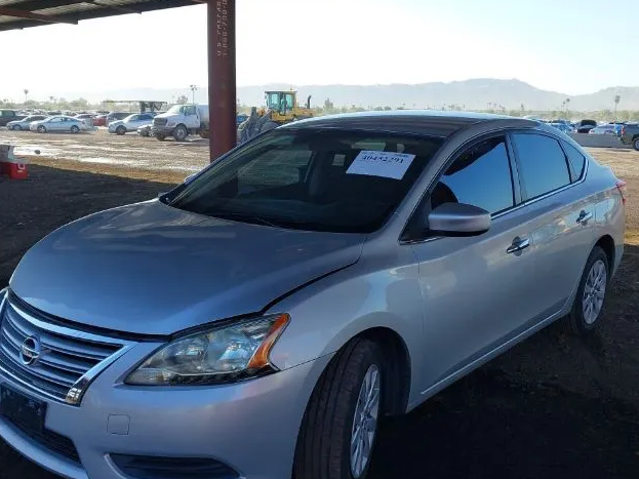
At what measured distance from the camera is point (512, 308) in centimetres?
364

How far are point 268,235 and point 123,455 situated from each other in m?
1.17

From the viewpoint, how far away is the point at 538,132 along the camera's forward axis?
171 inches

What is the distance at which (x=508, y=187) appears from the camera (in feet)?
12.3

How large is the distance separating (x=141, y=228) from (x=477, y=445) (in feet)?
6.71

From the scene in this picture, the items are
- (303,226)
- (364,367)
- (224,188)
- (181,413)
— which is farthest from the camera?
(224,188)

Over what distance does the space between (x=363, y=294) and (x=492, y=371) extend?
1933mm

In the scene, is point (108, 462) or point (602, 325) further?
point (602, 325)

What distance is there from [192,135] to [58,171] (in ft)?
71.5

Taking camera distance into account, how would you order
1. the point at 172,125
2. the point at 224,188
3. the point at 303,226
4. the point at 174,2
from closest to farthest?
the point at 303,226 < the point at 224,188 < the point at 174,2 < the point at 172,125

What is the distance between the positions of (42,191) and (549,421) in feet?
37.5

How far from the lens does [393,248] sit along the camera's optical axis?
2.88 metres

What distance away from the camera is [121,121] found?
42.7 meters

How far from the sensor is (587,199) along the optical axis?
4466mm

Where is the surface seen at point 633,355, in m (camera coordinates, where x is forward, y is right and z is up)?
(4.46, 2.20, -0.81)

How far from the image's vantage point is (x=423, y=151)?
3.39 meters

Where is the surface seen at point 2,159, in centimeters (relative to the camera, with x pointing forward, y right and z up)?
(1480, -746, 188)

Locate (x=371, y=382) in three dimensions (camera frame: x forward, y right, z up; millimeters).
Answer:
(2750, 228, -623)

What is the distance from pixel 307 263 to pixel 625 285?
468 cm

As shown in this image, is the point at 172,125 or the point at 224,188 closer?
the point at 224,188

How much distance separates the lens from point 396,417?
11.5ft

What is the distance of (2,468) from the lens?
2.88 metres
